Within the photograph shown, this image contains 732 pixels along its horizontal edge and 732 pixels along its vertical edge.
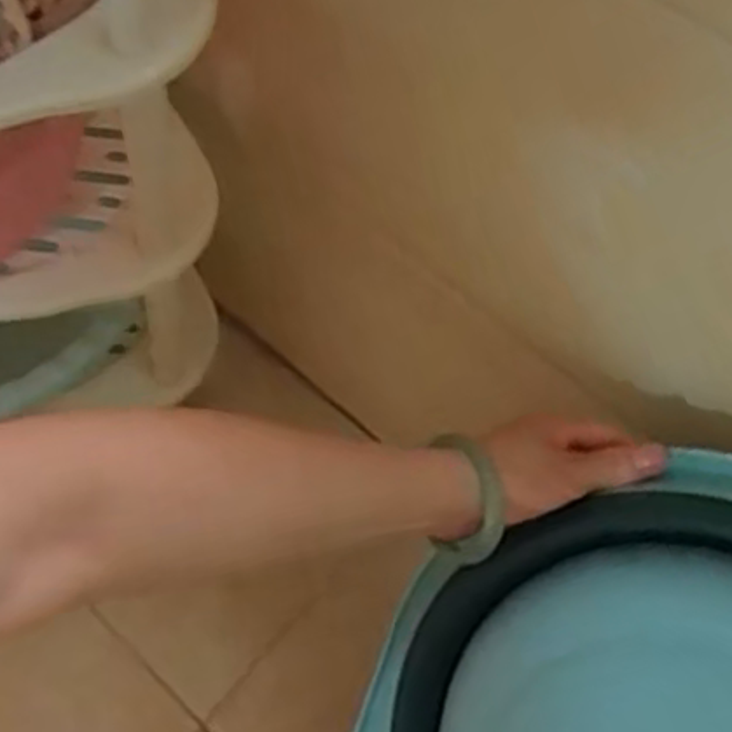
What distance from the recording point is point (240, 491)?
0.43m

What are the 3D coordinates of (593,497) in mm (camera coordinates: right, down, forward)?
(121, 68, 572)

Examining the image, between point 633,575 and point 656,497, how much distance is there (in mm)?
42

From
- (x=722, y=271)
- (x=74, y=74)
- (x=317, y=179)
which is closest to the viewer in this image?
(x=74, y=74)

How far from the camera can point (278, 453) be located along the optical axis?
45.2 centimetres

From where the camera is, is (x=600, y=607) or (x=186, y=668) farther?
(x=186, y=668)

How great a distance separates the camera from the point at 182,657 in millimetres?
837

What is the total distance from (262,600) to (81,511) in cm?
52.0

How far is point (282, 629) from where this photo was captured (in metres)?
0.88

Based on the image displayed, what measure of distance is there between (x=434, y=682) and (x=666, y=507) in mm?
185

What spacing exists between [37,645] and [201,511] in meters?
0.45

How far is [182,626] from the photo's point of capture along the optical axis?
2.747 ft

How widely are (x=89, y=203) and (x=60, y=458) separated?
39.1cm

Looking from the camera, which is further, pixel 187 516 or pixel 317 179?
pixel 317 179

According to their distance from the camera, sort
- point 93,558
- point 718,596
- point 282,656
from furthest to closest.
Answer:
point 282,656
point 718,596
point 93,558

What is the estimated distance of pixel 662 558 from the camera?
0.56 metres

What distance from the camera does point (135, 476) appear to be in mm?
394

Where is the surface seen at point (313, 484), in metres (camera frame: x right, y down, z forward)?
(-0.024, 0.051, 0.461)

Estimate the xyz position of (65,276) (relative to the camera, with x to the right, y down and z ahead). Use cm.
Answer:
(-20.3, -6.0, 66.3)

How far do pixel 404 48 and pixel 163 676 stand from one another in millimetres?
521

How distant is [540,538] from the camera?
1.913 ft

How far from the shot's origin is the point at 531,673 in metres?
0.58

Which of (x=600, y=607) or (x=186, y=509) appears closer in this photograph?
(x=186, y=509)
